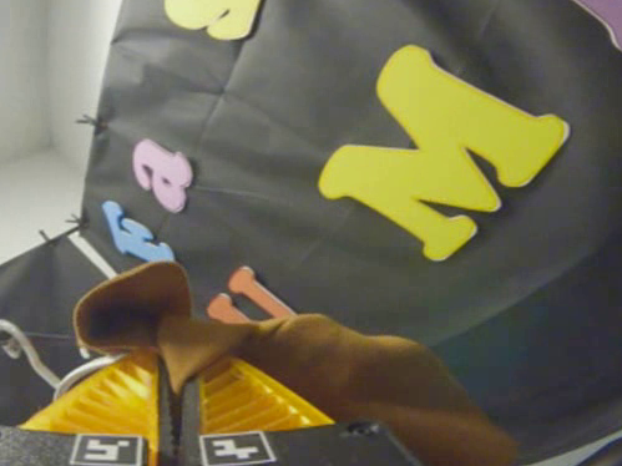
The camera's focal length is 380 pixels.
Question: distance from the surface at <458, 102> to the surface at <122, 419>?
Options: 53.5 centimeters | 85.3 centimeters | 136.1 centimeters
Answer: 53.5 centimeters

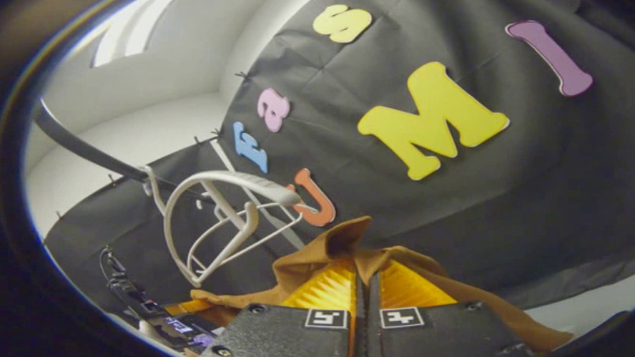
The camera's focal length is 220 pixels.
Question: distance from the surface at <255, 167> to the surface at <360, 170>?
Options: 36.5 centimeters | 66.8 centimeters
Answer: 66.8 centimeters

